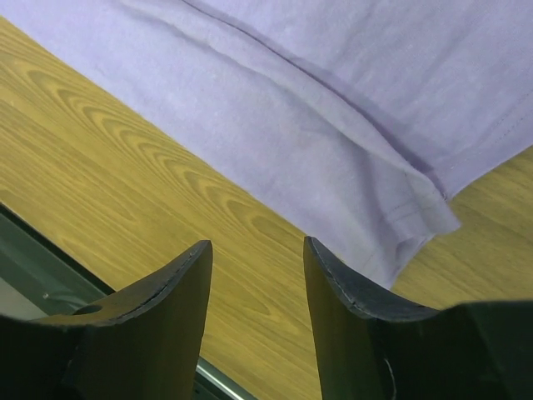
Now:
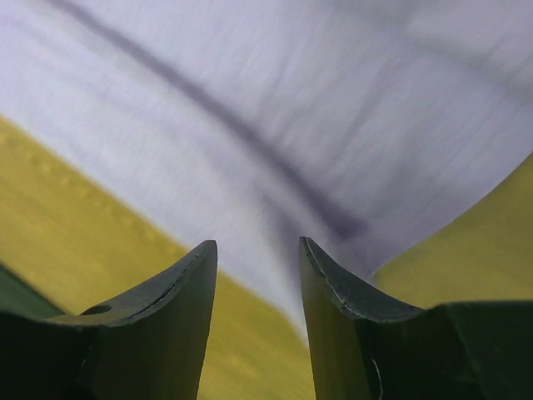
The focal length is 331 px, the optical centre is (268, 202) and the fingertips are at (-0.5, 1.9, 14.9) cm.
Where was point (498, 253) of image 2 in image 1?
out of view
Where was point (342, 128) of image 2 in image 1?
[424, 64]
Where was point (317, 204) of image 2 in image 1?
[392, 140]
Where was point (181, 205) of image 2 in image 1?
[246, 148]
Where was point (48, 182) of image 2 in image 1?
[98, 132]
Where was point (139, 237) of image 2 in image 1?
[192, 188]
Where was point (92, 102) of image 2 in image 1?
[166, 44]
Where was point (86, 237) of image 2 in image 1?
[131, 191]
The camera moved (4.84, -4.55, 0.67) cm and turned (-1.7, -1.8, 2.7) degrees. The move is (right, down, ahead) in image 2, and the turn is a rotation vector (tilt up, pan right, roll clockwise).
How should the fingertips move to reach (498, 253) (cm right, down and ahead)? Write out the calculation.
In image 1: out of view, so can't triangulate
Depth ≈ 15.3 cm
Right of the camera ≈ 10.8 cm
Down from the camera ≈ 2.4 cm
From the fingertips = (right, down, depth) - fingertips = (10.8, 2.4, 15.3) - (-0.5, 1.9, 14.9) = (11.3, 0.5, 0.4) cm
Would closing now pinch that exact spot? no
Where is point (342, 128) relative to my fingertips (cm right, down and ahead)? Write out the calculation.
In image 1: (424, 64)
Lens distortion: small
Corrected for the turn = (424, 64) rotated by (1.7, 1.8, -2.7) degrees = (432, 42)
Disparity in x = 432 - 342 = 90 px
Pixels from centre = 432 - 268 = 164 px
Depth = (focal length * move right - pixels from centre * move ahead) / disparity = (331 * 4.84 - 164 * 0.67) / 90 = (1602.04 - 109.88) / 90 = 1492.16 / 90 = 16.6 cm
Right of the camera = (x - centre x) * depth / focal length = (342 - 268) * 16.6 / 331 = 3.7 cm
Down from the camera = (y - centre y) * depth / focal length = (128 - 202) * 16.6 / 331 = -3.7 cm
From the fingertips = (right, down, depth) - fingertips = (3.7, -3.7, 16.6) - (-0.5, 1.9, 14.9) = (4.2, -5.6, 1.7) cm
Would closing now pinch that exact spot? no
